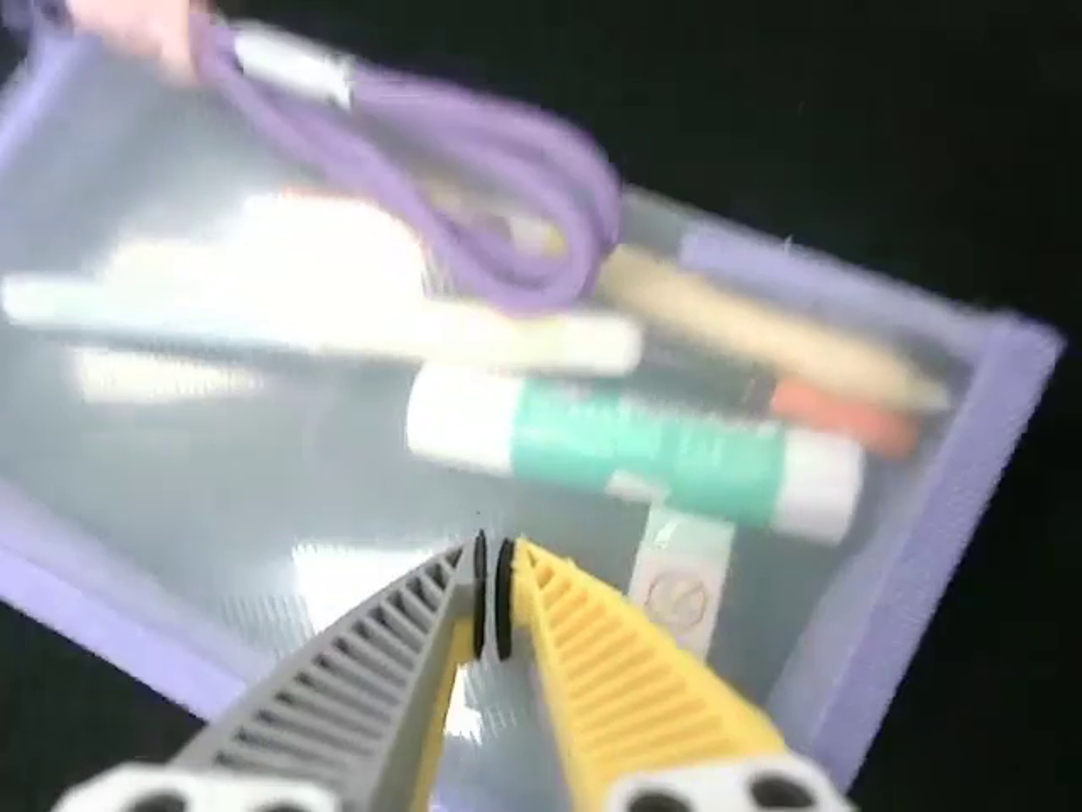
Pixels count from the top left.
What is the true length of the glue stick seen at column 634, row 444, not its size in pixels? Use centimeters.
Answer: 9.9 centimeters
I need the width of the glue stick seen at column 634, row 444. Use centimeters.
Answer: 2.2 centimeters
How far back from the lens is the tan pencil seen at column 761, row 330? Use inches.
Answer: 6.5 inches
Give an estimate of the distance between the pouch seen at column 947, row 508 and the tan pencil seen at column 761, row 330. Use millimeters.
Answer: 50 millimeters
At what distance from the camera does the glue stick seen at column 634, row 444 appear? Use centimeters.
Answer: 16.5 centimeters
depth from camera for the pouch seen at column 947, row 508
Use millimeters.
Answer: 148 millimeters
